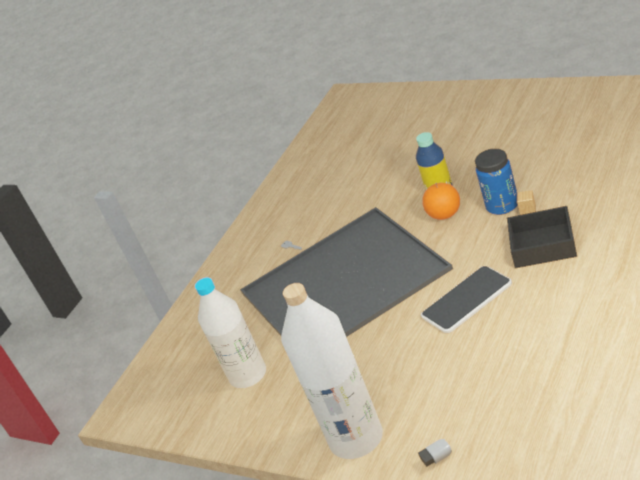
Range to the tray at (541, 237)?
1.89 m
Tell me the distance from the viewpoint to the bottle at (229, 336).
1.76 m
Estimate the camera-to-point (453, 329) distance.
1.78 m
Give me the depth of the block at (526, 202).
1.93 m
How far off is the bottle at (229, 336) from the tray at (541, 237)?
0.58 m
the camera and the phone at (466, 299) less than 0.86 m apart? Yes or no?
no
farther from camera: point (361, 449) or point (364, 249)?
point (364, 249)
